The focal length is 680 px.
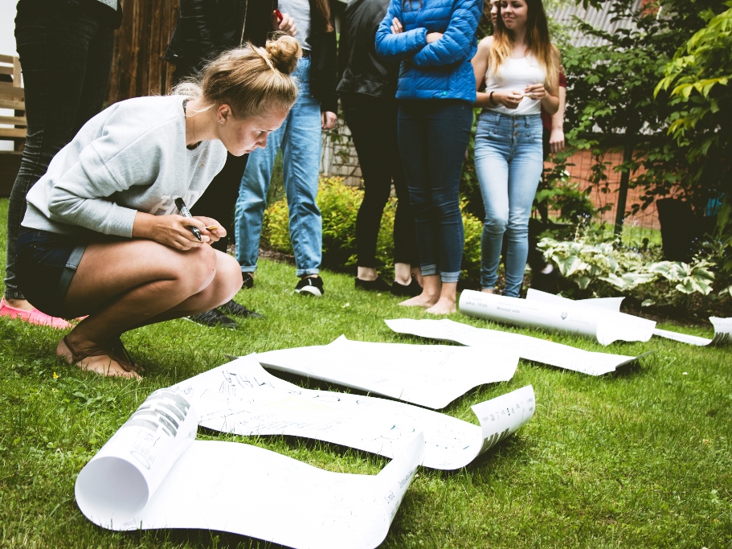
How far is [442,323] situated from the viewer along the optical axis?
3054 mm

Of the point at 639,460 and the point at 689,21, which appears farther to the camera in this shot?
the point at 689,21

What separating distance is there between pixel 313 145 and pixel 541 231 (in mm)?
2538

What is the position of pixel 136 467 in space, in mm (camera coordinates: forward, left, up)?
(1091, 371, -313)

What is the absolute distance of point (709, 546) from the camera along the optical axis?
135 cm

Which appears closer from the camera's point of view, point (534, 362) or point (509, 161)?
point (534, 362)

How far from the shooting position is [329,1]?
3.77m

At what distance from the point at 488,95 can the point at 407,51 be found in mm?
632

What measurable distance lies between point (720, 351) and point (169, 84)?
516 cm

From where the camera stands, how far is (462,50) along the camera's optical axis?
3.40 metres

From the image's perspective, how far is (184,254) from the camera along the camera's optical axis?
1851mm

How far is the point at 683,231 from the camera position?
17.3 feet

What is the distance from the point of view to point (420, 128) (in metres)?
3.60

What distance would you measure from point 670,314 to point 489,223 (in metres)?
1.67

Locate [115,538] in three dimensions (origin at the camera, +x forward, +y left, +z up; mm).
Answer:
(1094, 407, -428)

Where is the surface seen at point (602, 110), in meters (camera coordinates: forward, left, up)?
(6.16, -2.15, 1.49)

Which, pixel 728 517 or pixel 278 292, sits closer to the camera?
pixel 728 517

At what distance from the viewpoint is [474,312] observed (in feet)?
11.6

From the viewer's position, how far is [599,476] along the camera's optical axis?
163cm

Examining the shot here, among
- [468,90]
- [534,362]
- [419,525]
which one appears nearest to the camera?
[419,525]

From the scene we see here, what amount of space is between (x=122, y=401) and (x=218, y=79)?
897mm

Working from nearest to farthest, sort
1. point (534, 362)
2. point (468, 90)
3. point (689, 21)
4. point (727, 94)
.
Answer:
point (534, 362) < point (468, 90) < point (727, 94) < point (689, 21)

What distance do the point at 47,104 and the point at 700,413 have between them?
2450 millimetres
